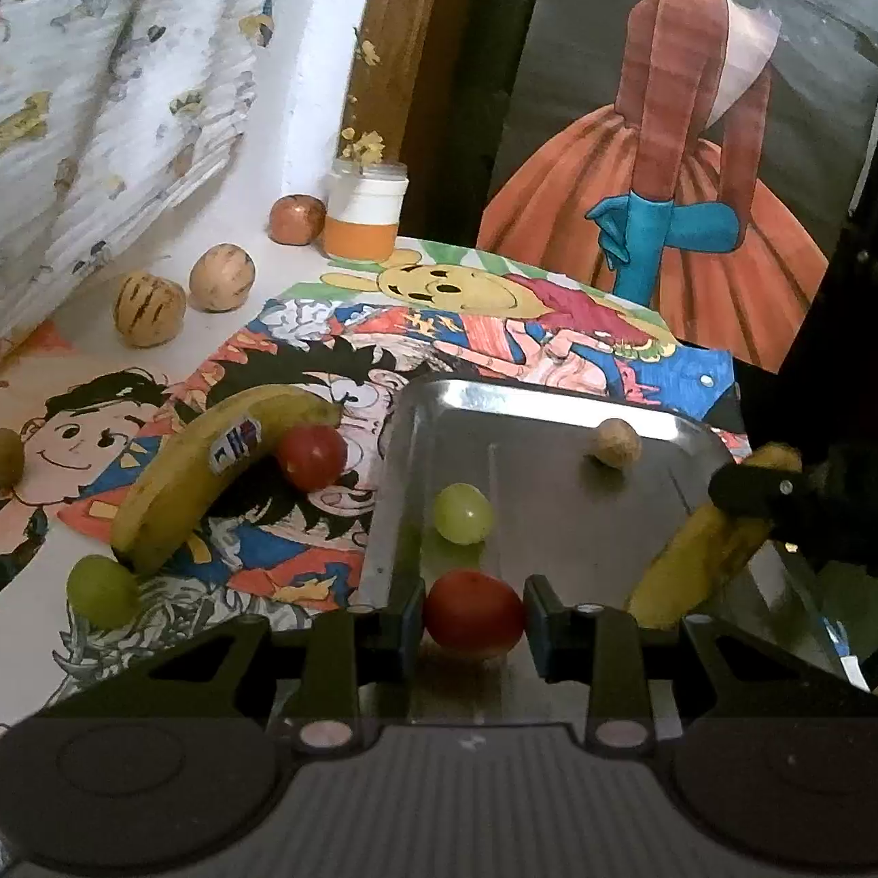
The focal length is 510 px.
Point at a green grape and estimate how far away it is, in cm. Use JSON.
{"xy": [463, 511], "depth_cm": 20.2}
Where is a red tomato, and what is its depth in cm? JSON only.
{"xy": [312, 452], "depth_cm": 20.5}
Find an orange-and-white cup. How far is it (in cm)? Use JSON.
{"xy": [365, 198], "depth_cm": 44.1}
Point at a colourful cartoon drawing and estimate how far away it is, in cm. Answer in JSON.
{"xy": [629, 192], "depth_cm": 67.2}
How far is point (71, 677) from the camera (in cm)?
11.3
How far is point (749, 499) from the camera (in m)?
0.150
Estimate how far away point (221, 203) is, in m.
0.416
